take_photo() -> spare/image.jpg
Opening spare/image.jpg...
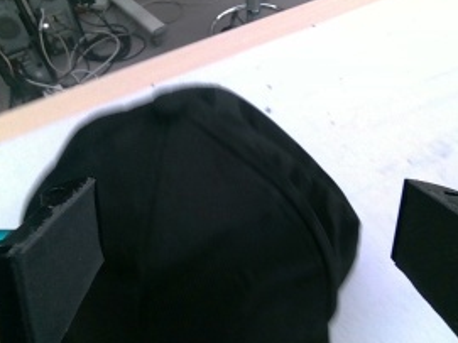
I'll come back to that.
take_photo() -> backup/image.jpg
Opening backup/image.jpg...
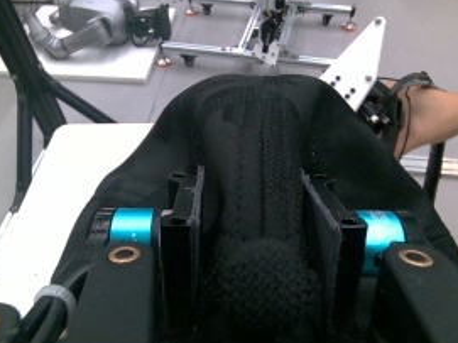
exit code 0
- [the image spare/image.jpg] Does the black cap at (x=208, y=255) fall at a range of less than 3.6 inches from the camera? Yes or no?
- no
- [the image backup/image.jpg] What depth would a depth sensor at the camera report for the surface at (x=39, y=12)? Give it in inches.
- Seen from the camera, the surface at (x=39, y=12) lies at a depth of 72.9 inches.
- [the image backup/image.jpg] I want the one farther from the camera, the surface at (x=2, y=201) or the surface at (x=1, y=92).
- Of the surface at (x=2, y=201) and the surface at (x=1, y=92), the more remote from the camera is the surface at (x=1, y=92).
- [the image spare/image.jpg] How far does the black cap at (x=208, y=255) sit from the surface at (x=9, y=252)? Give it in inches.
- Measured in 3D, the distance from the surface at (x=9, y=252) to the black cap at (x=208, y=255) is 3.6 inches.
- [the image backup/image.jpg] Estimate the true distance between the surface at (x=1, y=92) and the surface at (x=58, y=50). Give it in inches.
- Going straight from the surface at (x=1, y=92) to the surface at (x=58, y=50) covers 13.0 inches.
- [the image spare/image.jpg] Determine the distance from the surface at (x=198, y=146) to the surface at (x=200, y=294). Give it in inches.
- distance from the surface at (x=198, y=146) to the surface at (x=200, y=294) is roughly 2.4 inches
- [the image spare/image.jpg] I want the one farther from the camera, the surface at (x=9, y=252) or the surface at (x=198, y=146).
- As for the surface at (x=9, y=252) and the surface at (x=198, y=146), the farther away is the surface at (x=198, y=146).
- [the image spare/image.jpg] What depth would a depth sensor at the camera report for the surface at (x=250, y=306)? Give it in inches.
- From the look of it, the surface at (x=250, y=306) is 5.8 inches from the camera.
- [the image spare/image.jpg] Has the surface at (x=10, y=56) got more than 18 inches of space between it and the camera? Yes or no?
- yes
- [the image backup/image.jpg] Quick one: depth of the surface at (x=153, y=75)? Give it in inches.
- The camera is separated from the surface at (x=153, y=75) by 63.9 inches.
